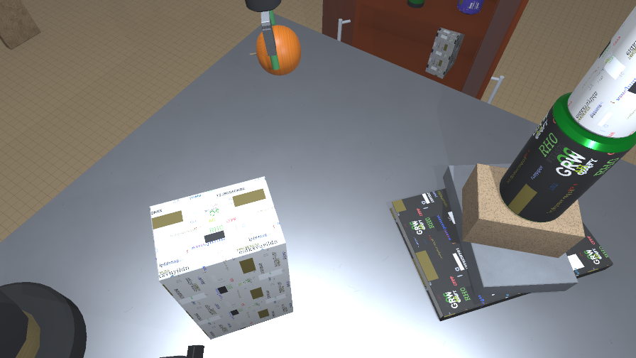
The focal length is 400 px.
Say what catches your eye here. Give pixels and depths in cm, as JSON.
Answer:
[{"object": "box", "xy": [223, 256], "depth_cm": 29.5}, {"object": "can", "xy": [558, 165], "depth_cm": 33.9}]

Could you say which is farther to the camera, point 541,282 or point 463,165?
point 463,165

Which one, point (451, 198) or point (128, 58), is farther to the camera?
point (128, 58)

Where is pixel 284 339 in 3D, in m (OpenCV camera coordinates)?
(-0.036, 0.174, 0.437)

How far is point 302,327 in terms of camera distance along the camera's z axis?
1.457 feet

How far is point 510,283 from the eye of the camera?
0.428 meters

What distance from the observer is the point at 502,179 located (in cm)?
42.5

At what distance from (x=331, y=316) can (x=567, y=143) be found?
11.35 inches

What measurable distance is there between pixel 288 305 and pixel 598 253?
371 mm

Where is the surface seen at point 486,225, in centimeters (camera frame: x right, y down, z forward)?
(17.4, 4.8, 41.8)

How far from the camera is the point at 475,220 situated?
419 mm

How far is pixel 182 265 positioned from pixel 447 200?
1.145ft

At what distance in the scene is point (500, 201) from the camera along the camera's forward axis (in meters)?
0.422

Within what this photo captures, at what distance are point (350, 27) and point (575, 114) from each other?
0.950 metres

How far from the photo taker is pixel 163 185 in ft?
1.787

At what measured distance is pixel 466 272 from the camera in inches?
18.29

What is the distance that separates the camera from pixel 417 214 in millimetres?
506

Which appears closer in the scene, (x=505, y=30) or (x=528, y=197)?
(x=528, y=197)
